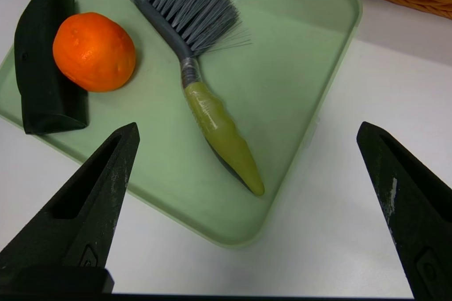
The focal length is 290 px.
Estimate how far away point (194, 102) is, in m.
0.259
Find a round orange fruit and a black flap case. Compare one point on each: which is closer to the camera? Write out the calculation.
Round orange fruit: pixel (93, 50), depth ≈ 25.6 cm
Black flap case: pixel (42, 71), depth ≈ 30.1 cm
Comparison: 25.6 < 30.1
Answer: round orange fruit
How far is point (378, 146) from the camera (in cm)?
10.0
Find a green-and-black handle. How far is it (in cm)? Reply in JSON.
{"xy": [219, 123], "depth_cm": 25.1}
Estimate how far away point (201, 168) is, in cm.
27.6
